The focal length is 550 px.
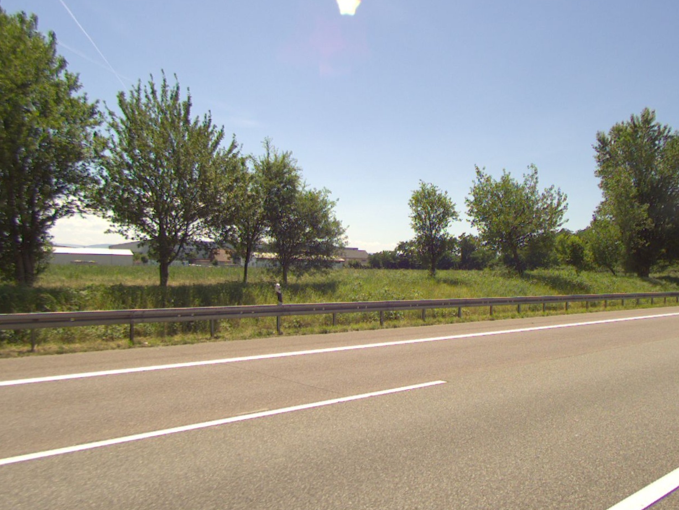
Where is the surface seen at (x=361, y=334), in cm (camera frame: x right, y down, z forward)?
(57, 199, 1417)

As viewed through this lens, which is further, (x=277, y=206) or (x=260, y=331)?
(x=277, y=206)

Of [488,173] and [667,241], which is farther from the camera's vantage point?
[667,241]

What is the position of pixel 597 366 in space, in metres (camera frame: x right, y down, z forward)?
(4.34, 1.80, 9.04)

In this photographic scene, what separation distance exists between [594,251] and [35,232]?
39246 millimetres

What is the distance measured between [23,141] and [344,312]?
10.6m

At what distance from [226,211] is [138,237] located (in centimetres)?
336

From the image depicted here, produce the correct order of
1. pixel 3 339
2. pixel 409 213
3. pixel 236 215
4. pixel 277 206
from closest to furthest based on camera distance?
pixel 3 339, pixel 236 215, pixel 277 206, pixel 409 213

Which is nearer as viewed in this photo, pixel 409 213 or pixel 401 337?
pixel 401 337

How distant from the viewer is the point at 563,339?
43.4 ft

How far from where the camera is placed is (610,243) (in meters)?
43.5

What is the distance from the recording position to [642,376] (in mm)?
8143

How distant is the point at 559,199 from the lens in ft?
109

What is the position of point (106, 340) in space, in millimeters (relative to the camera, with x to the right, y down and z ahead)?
(-5774, 2043, 13711)

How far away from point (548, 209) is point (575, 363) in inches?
992

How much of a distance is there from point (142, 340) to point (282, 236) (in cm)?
961

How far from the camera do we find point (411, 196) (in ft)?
95.6

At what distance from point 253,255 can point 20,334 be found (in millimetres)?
10972

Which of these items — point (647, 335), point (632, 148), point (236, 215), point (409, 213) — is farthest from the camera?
point (632, 148)

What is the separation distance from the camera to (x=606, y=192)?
185ft

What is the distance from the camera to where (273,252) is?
22587 millimetres

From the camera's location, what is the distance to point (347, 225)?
2389 centimetres

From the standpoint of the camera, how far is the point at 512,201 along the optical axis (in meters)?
34.7
